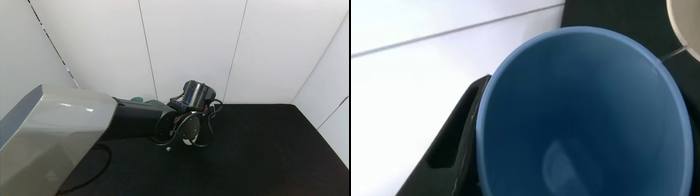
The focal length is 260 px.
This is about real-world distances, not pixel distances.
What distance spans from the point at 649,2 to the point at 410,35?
30.2 centimetres

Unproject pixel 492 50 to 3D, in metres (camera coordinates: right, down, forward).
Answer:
(-0.052, -0.078, 0.433)

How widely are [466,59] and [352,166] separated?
27.4 centimetres

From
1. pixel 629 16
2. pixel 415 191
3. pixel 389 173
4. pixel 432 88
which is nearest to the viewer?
pixel 415 191

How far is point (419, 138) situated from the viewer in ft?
1.618

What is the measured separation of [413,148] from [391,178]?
9.0 cm

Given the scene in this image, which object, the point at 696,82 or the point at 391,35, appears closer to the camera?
the point at 696,82

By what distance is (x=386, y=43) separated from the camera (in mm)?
361

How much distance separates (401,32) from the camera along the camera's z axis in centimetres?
36.1

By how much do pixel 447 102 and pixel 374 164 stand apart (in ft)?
0.579

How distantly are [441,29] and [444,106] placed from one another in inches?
5.77

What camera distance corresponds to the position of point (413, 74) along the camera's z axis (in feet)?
1.332

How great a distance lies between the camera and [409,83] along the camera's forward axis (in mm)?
413

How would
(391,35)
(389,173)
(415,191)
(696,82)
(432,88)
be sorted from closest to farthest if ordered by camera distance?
1. (415,191)
2. (696,82)
3. (391,35)
4. (432,88)
5. (389,173)

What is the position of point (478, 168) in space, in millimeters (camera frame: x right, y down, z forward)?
(-14, 22, 83)

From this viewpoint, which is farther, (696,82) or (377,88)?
(377,88)

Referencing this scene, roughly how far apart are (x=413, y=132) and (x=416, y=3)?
0.766ft

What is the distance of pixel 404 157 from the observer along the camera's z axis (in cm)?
50.9

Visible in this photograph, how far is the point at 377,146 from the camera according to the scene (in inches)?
18.37

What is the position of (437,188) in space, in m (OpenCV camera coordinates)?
(-0.023, 0.024, 0.071)

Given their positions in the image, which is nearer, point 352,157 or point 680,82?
point 680,82

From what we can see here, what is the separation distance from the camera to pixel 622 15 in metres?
0.288

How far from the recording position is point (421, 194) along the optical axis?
7.0cm
